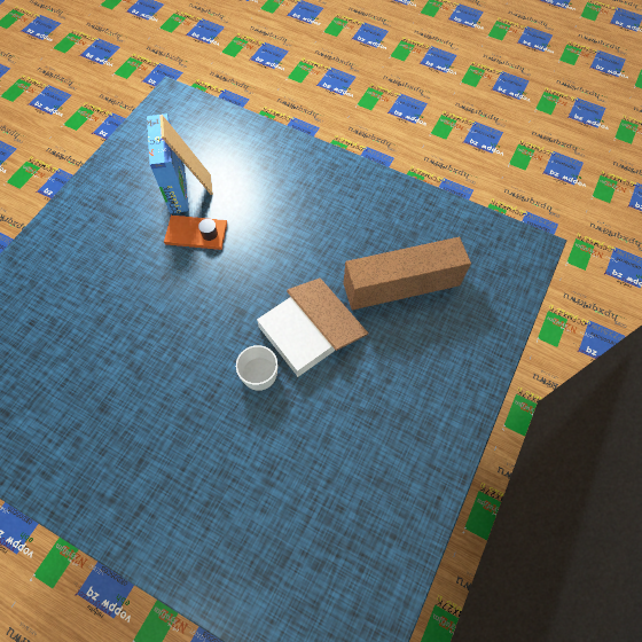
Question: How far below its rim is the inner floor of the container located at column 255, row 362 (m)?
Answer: approximately 0.036 meters

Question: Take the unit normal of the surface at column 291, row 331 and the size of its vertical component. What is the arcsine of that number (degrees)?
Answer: approximately 90°

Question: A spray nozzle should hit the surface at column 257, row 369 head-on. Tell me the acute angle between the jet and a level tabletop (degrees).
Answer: approximately 90°

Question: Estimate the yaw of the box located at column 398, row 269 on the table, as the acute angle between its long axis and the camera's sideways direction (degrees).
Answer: approximately 14°

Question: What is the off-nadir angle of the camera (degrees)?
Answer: approximately 25°

